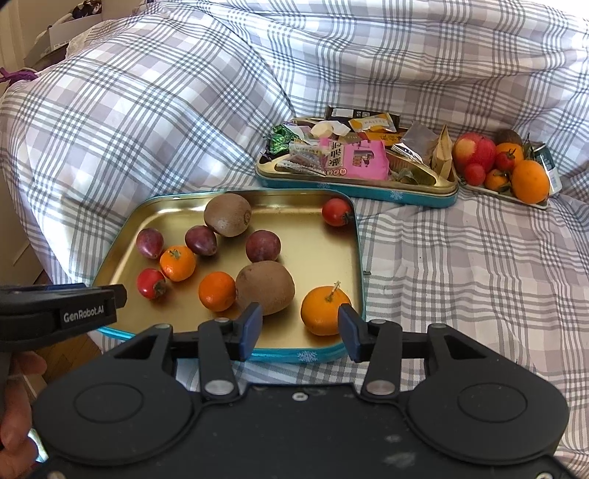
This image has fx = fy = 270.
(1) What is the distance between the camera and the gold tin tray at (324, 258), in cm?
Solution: 30.1
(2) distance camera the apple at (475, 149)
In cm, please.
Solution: 33.7
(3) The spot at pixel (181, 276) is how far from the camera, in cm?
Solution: 28.0
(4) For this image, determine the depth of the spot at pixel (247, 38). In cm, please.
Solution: 43.0
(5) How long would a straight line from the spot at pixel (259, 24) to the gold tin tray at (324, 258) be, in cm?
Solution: 42.1
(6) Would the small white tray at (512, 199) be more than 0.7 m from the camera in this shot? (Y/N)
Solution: N
